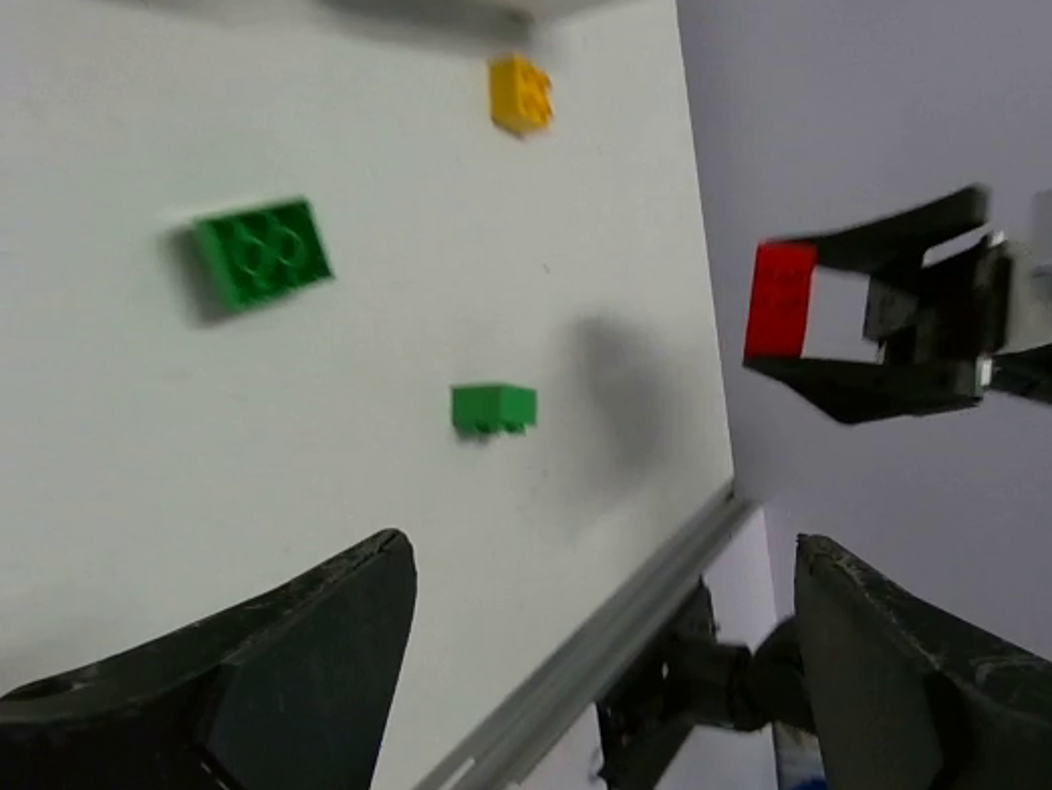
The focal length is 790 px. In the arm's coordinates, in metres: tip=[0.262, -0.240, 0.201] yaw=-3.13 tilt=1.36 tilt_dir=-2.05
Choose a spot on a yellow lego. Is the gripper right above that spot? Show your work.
Yellow lego: pixel (516, 81)
Going straight down, the gripper lands at: (26, 557)
Gap right in the image ≈ 0.195 m
Gap up in the image ≈ 0.262 m
Image right, in the arm's axes = (cos(yaw), sin(yaw)) = (cos(-3.13), sin(-3.13)) = (-1.000, -0.012)
Image up, in the arm's axes = (-sin(yaw), cos(yaw)) = (0.012, -1.000)
Move = gap right × image right + gap up × image up = 0.195 × (-1.000, -0.012) + 0.262 × (0.012, -1.000) = (-0.192, -0.264) m
New position = tip + move = (0.262, -0.240) + (-0.192, -0.264) = (0.070, -0.504) m
Length of the move = √((-0.192)² + (-0.264)²) = 0.326 m
Lined up (within 0.02 m)? 0.326 ≥ 0.02, so no
